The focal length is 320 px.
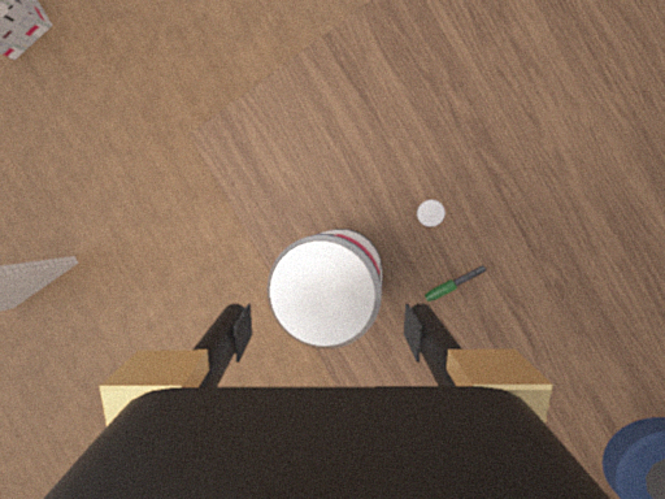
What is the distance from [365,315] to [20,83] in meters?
1.949

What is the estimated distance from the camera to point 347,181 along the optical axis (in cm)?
29.6

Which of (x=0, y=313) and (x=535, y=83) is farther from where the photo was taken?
(x=0, y=313)

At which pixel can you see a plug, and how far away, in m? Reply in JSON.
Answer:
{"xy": [452, 283], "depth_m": 0.282}

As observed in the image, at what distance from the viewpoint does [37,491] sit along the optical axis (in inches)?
62.63

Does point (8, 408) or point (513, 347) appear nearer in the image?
point (513, 347)

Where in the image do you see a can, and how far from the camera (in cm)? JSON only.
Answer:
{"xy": [326, 289], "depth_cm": 19.7}

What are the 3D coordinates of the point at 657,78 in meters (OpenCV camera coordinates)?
(0.257, -0.135, 0.250)

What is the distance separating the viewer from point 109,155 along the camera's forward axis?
1.332m

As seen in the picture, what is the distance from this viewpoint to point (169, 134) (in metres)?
1.281

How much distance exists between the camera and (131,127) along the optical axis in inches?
51.33

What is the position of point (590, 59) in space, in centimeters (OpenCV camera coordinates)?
(20.9, -15.4, 25.6)

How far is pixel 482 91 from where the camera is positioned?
27.1cm

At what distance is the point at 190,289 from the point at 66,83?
100.4 centimetres

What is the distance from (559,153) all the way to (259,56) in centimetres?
122.2

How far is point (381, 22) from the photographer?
10.92 inches

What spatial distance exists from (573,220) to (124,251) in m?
1.562

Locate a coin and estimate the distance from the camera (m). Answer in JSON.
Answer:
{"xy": [430, 213], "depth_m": 0.286}

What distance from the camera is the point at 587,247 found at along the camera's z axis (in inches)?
10.66

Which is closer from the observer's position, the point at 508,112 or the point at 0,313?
the point at 508,112
